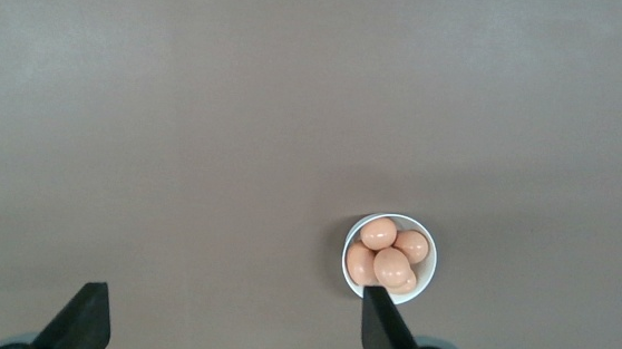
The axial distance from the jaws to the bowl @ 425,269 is 36.1 cm.
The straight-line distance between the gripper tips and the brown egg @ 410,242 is 42.1 cm.
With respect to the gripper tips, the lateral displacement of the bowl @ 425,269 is 21.3 cm right.
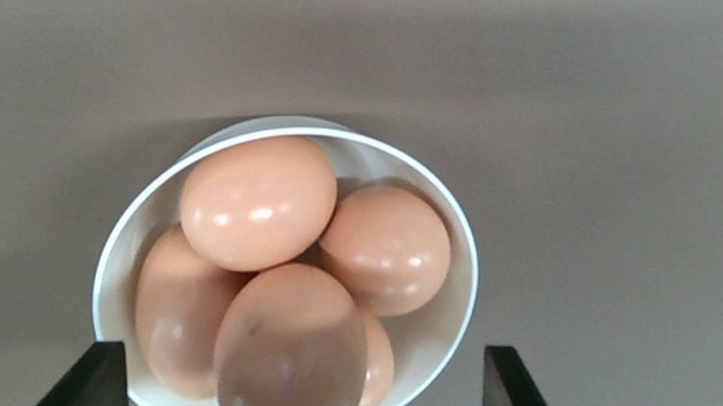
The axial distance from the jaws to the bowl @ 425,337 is 4.5 cm.
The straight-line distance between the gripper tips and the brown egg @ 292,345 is 0.9 cm.
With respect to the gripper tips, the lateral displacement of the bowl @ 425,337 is 3.7 cm right.
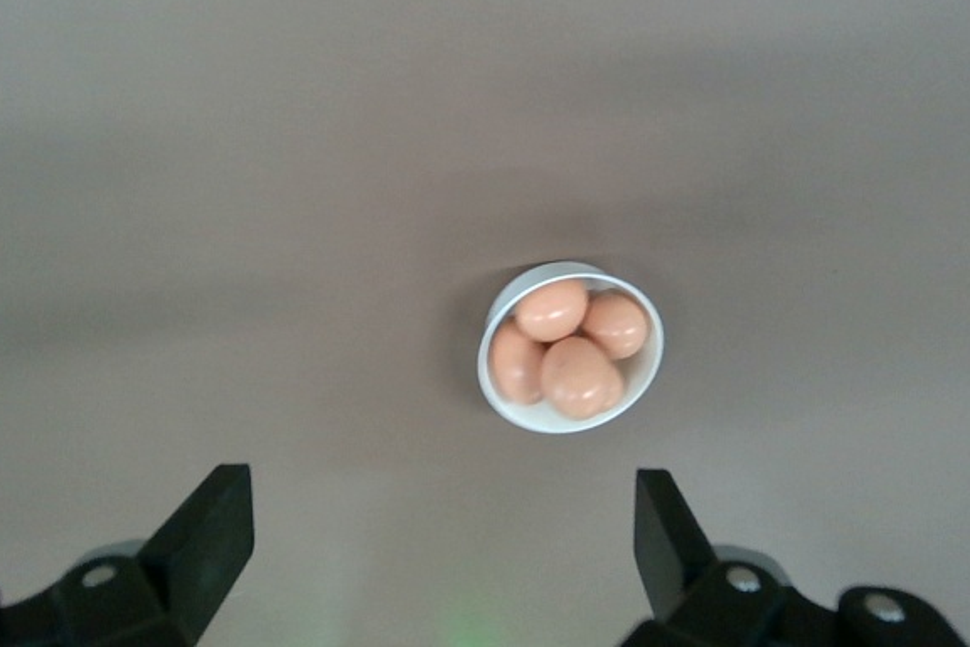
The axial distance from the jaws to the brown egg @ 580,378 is 23.1 cm.
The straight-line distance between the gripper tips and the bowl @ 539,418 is 27.9 cm.
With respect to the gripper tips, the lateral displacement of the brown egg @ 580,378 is 6.7 cm right.
